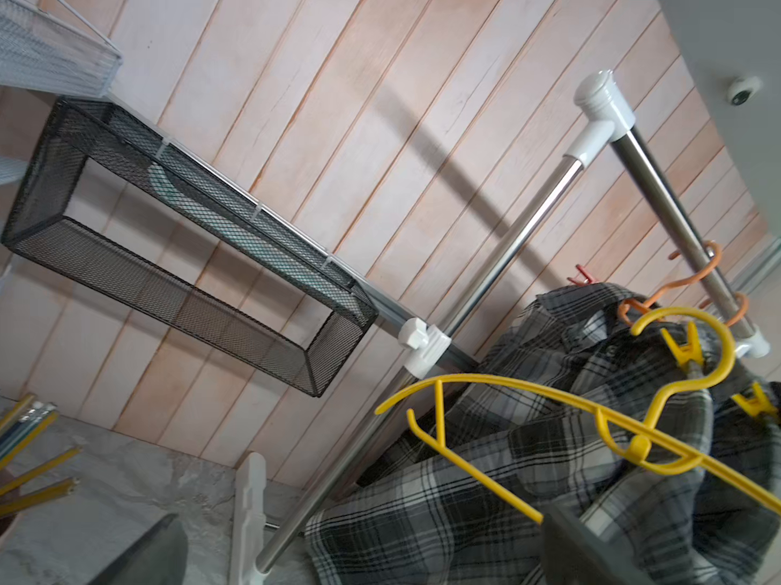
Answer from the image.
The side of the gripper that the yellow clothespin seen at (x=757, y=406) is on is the right.
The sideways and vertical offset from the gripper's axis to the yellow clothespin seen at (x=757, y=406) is 37.4 cm right and 13.5 cm down.
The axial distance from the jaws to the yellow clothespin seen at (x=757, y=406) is 20.8 cm.
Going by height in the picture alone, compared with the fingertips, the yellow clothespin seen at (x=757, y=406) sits higher.
